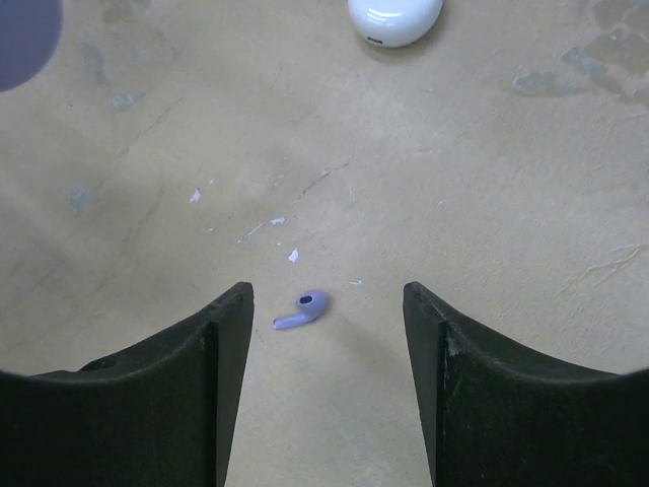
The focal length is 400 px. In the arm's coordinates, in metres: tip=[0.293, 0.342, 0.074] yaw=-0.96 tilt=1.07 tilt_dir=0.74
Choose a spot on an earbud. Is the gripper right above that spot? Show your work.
Earbud: pixel (311, 303)
Going straight down, the gripper lands at: (356, 297)
Gap right in the picture ≈ -0.019 m
Gap up in the picture ≈ -0.003 m
Picture right, in the arm's axes = (cos(yaw), sin(yaw)) = (cos(-0.96), sin(-0.96)) = (0.574, -0.819)
Picture up, in the arm's axes = (-sin(yaw), cos(yaw)) = (0.819, 0.574)
Move = gap right × picture right + gap up × picture up = -0.019 × (0.574, -0.819) + (-0.003) × (0.819, 0.574) = (-0.013, 0.014) m
New position = tip + move = (0.293, 0.342) + (-0.013, 0.014) = (0.280, 0.356) m
Distance to move = √((-0.013)² + 0.014²) = 0.019 m
Lined up (within 0.02 m)? 0.019 < 0.02, so yes
